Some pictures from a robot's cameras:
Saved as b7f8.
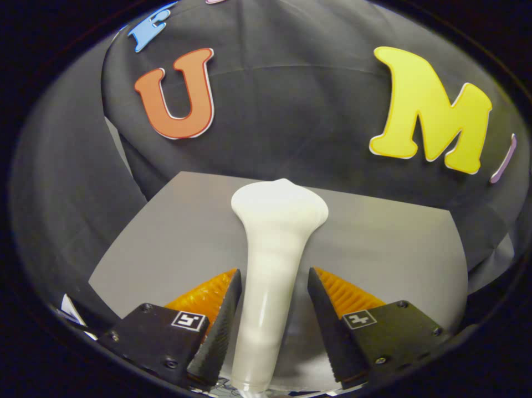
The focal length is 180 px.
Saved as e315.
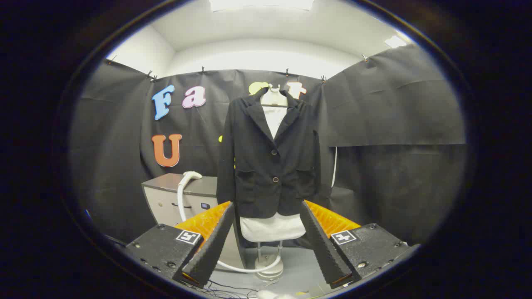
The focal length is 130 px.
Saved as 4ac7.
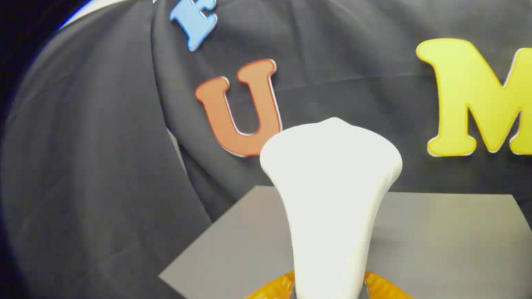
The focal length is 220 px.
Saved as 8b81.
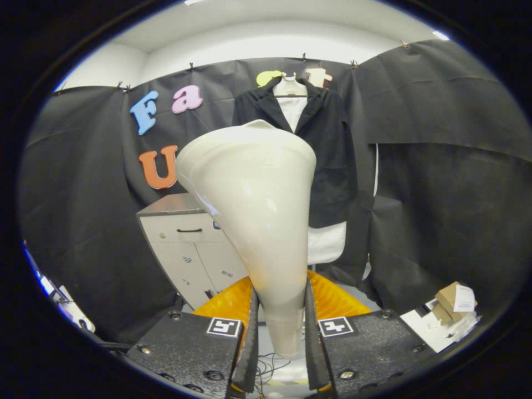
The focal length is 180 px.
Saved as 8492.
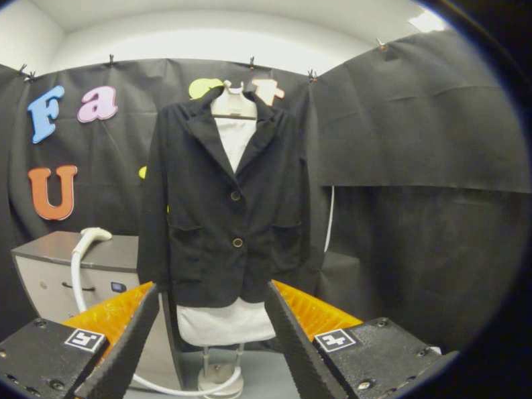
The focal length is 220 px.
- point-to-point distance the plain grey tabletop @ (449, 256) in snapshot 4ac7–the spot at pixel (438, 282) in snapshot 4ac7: 1.7 in.
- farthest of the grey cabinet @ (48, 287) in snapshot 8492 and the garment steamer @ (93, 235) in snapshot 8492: The garment steamer.
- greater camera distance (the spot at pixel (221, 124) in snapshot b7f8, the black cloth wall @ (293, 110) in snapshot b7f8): The spot at pixel (221, 124) in snapshot b7f8.
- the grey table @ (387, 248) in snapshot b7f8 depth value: 5.5 in.
